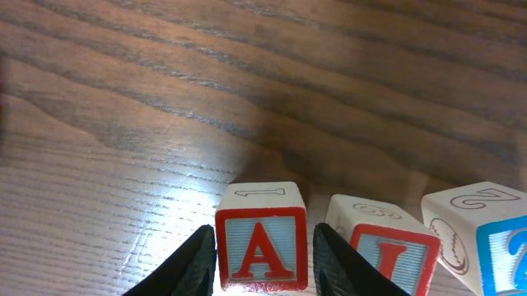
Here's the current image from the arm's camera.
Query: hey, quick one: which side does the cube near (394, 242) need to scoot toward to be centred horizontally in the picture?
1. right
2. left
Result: 2.
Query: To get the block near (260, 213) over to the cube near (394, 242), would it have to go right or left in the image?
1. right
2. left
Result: 1.
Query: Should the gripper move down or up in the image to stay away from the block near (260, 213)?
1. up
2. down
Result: 2.
